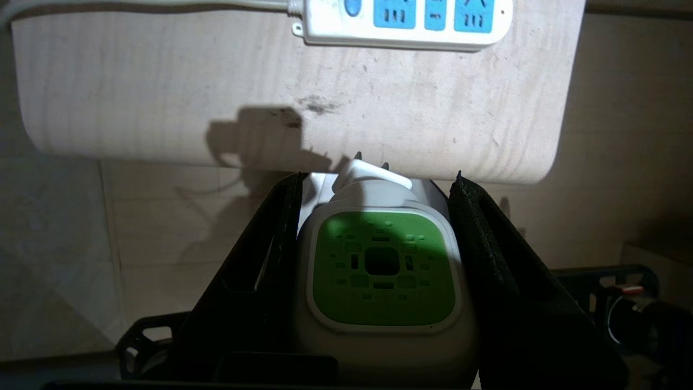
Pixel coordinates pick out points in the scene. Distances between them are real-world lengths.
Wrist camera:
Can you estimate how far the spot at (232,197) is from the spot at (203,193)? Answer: approximately 88 mm
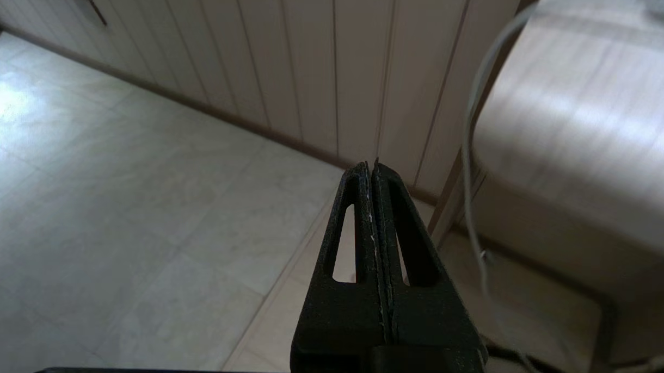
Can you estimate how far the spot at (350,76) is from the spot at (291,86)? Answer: approximately 222 mm
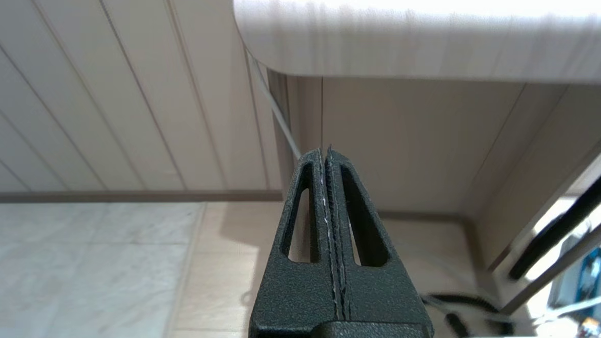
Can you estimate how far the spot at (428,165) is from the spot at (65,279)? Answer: approximately 1088 mm
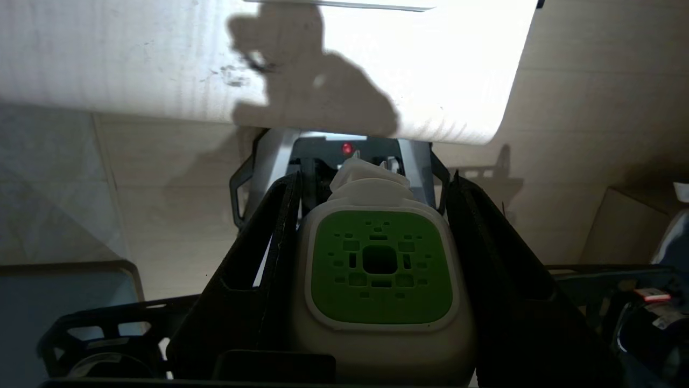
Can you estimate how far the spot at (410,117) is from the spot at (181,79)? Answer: approximately 211 mm
